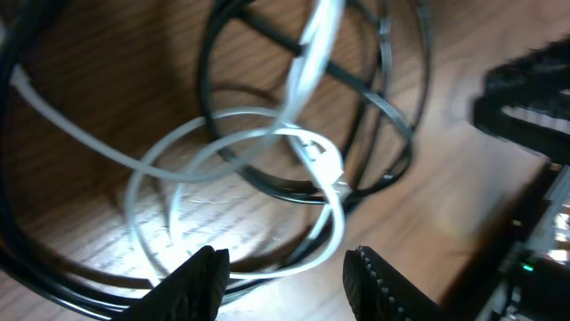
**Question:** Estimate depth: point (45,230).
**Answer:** 10.3 cm

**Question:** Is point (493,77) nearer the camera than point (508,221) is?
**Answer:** Yep

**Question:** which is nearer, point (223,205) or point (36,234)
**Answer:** Point (36,234)

